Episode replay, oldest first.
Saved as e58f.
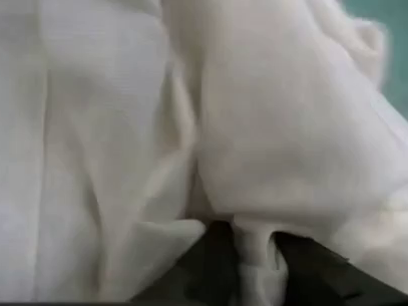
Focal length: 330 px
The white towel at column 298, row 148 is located 3.3 centimetres from the end effector's fingertips.
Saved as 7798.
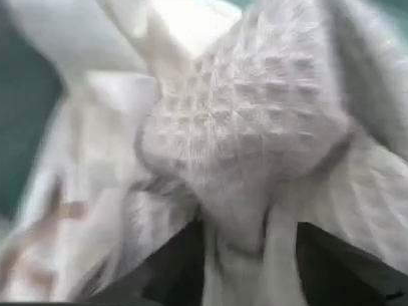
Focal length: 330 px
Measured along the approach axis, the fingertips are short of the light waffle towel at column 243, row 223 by 0.5 centimetres.
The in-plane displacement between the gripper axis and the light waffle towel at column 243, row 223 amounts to 0.2 centimetres left and 0.1 centimetres up.
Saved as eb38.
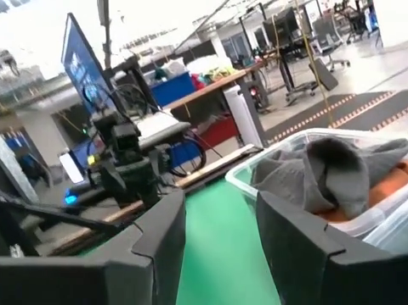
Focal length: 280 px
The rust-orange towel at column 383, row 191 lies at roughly 26.9 centimetres from the camera.
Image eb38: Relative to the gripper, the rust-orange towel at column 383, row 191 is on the right.
